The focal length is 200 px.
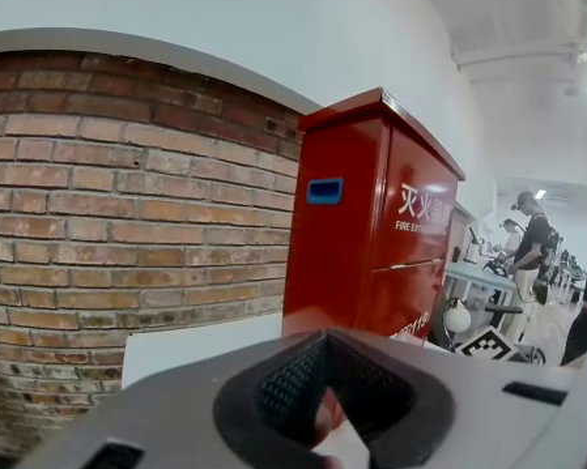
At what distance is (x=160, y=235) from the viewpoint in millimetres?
469

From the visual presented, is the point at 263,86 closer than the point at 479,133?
Yes

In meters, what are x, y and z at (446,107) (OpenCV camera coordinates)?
(1.073, -0.936, 1.017)

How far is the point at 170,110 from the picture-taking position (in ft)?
1.390

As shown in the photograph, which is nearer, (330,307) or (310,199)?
(330,307)

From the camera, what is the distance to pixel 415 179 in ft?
0.803

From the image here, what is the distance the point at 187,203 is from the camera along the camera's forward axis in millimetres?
495

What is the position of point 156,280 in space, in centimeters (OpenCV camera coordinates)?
(-36.4, 11.9, 47.6)

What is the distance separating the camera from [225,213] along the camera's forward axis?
55.5 cm

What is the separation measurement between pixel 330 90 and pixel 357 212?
48.4 centimetres

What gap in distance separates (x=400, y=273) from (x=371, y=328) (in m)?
0.091

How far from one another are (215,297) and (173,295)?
11.9cm

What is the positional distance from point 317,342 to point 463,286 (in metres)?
3.594

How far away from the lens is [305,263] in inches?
12.38

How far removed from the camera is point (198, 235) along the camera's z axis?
20.56 inches

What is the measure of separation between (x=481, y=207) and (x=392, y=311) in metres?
3.309

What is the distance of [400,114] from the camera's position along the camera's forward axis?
0.196 m

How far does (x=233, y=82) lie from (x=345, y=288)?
0.550 meters

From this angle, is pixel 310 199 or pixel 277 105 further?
pixel 277 105

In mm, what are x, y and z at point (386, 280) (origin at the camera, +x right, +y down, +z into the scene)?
(123, 62, 242)

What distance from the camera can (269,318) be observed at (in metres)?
0.662

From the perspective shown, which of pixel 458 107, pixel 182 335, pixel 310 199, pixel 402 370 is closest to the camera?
pixel 402 370

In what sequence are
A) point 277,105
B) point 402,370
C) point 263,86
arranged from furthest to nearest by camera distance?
point 277,105
point 263,86
point 402,370
